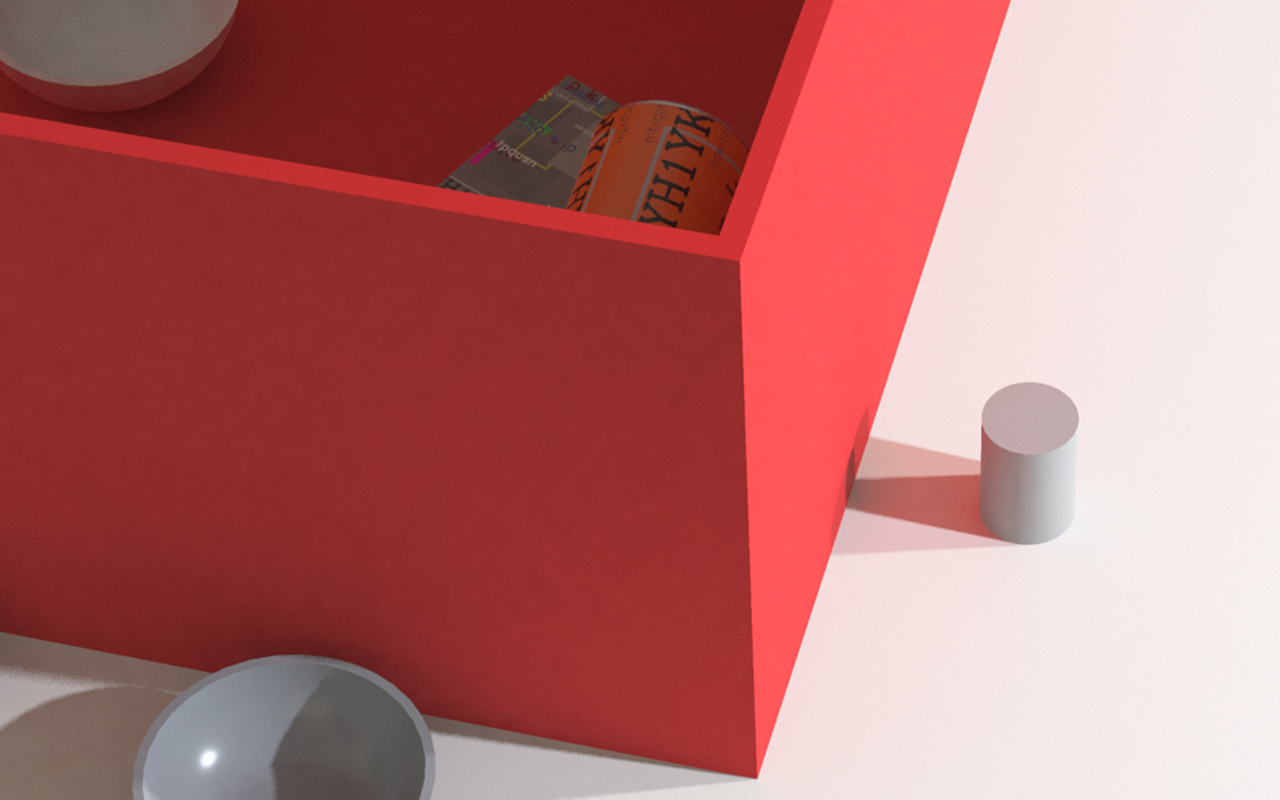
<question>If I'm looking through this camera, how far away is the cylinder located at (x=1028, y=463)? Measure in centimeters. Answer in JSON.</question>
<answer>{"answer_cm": 148}</answer>
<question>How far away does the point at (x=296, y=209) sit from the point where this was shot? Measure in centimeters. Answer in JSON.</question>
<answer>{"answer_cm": 132}</answer>
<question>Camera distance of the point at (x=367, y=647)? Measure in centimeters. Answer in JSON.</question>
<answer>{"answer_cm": 146}</answer>
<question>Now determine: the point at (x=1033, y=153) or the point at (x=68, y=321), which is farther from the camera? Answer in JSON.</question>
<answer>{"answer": "point at (x=1033, y=153)"}</answer>
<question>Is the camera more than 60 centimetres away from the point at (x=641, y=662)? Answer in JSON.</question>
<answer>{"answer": true}</answer>
